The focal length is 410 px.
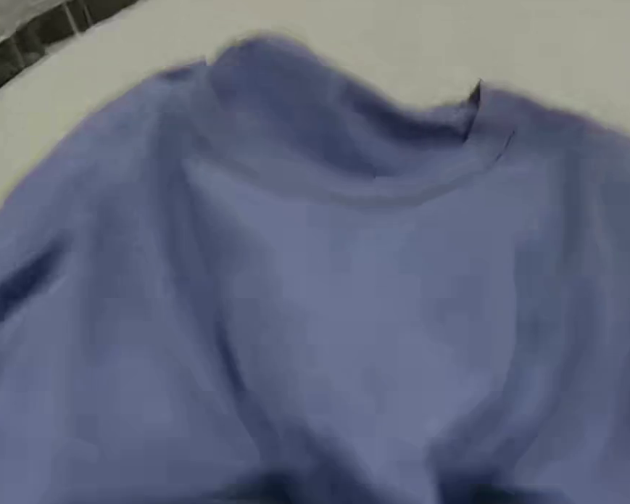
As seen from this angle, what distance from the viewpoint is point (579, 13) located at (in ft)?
1.580

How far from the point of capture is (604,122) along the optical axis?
253 mm

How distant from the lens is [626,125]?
250mm

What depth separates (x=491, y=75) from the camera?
0.321 meters

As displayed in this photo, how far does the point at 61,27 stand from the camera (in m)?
1.083

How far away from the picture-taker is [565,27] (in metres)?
0.426
